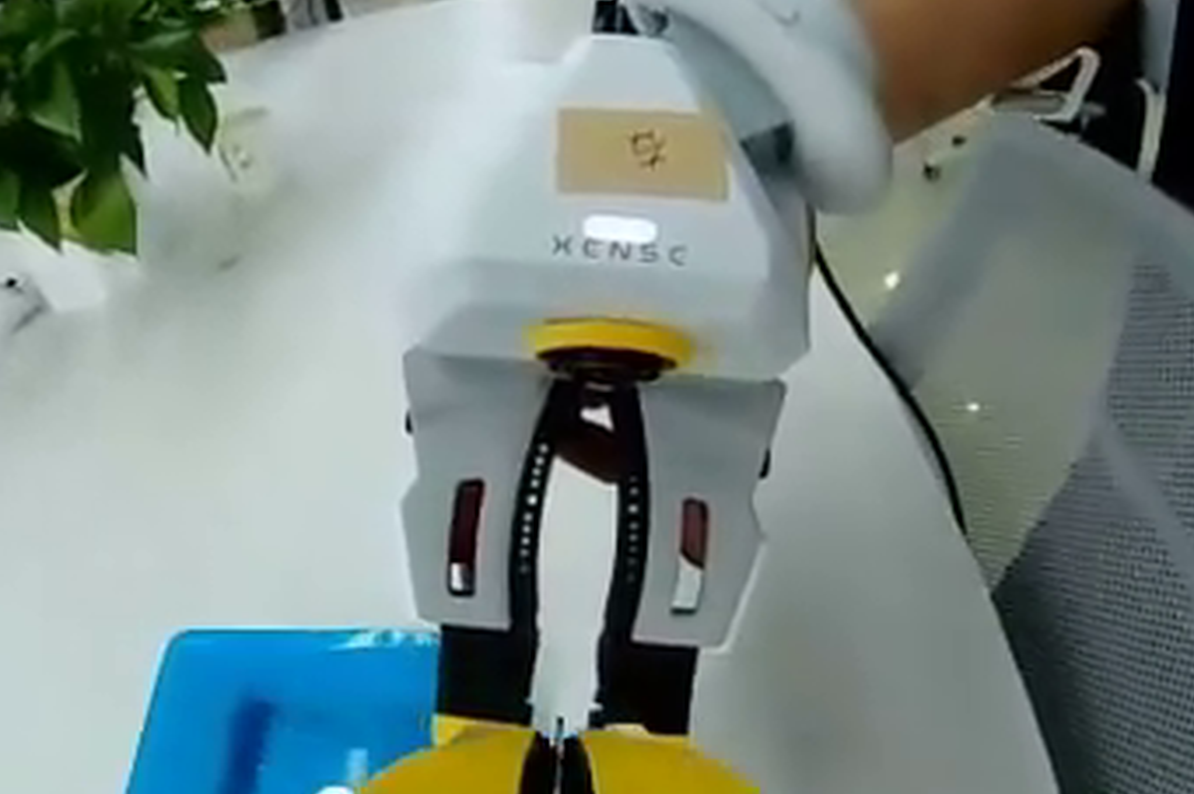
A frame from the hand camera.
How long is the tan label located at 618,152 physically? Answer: about 1.0 inches
